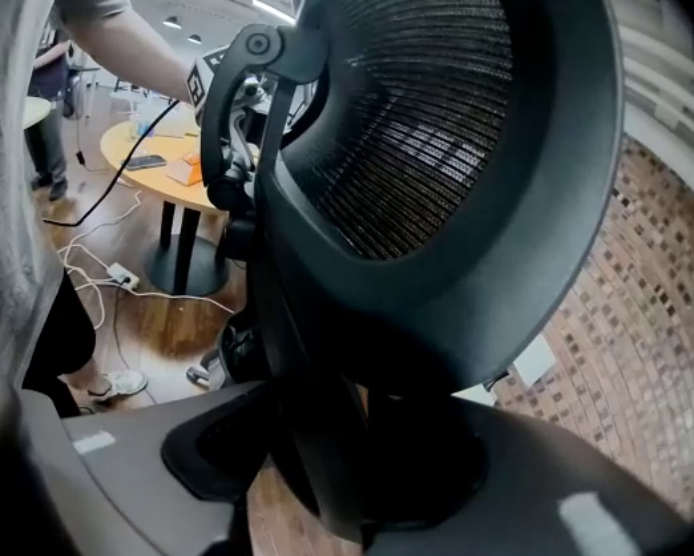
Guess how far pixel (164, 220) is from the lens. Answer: approx. 34.9 inches
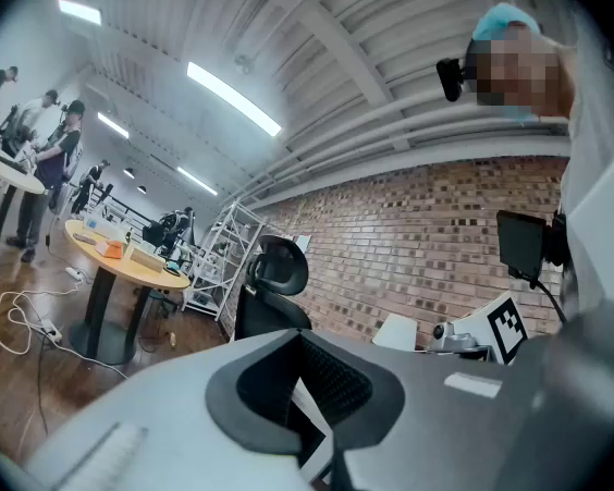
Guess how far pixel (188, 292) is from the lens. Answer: approx. 82.4 inches
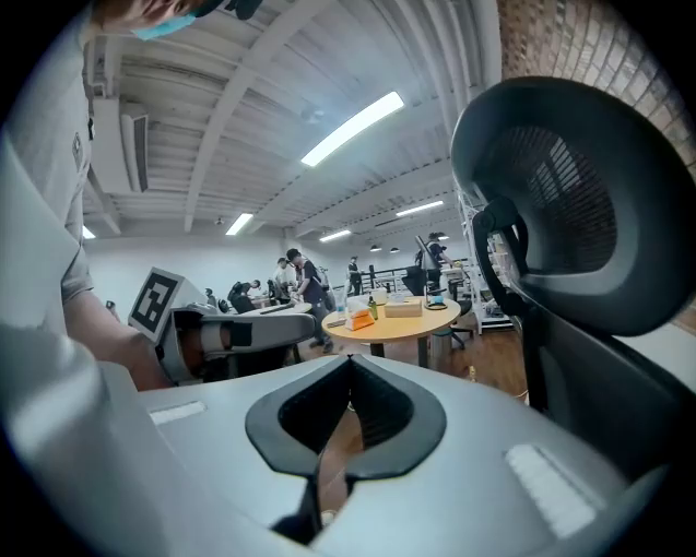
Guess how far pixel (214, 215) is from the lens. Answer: approx. 126.3 inches
